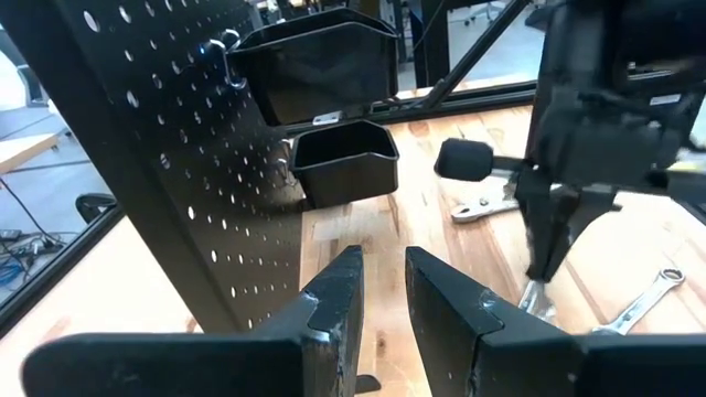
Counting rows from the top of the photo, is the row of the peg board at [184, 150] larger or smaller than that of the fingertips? The row number is smaller for the peg board at [184, 150].
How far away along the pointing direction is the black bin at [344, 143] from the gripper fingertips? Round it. For the fingertips to be even with the black bin at [344, 143], the arm must advance 0.32 m.
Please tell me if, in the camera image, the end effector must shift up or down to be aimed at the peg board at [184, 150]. To point straight at the peg board, the robot's hand shifts in its camera picture up.
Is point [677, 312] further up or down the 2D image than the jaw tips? Point [677, 312] is further down in the 2D image.
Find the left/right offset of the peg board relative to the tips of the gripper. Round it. The TCP must translate sideways to align with the peg board, by 0.09 m to the left.
